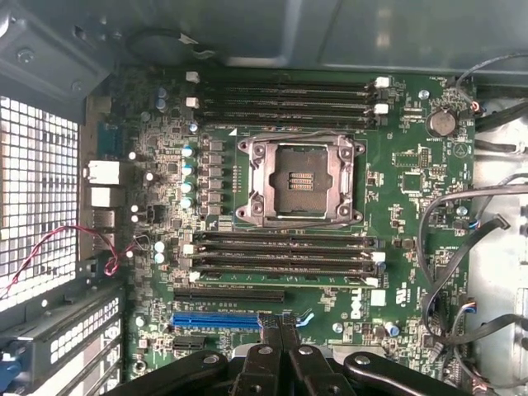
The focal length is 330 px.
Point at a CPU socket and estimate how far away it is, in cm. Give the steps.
Location: (301, 173)
Opposite edges: (249, 179), (353, 179)
Size in the image = 353 - 249 = 104 px
Physical size ≈ 8.5 cm
Depth = focal length · physical size / size in the image = 330 · 8.5 / 104 = 27.0 cm
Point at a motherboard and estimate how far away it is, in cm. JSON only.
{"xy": [281, 187], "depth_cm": 26.8}
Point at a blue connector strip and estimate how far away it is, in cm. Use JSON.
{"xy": [184, 319], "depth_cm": 26.5}
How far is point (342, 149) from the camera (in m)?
0.265
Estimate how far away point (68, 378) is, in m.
0.196
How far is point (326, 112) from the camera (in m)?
0.266
